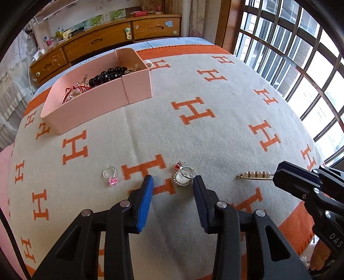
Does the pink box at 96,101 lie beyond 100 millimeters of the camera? Yes
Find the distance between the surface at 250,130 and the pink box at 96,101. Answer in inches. About 8.4 inches
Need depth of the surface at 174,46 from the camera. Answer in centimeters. About 30.2 centimeters
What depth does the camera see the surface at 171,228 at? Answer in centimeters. About 10.6 centimeters
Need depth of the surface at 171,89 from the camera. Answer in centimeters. About 19.7 centimeters
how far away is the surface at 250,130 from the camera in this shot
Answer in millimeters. About 160 millimeters
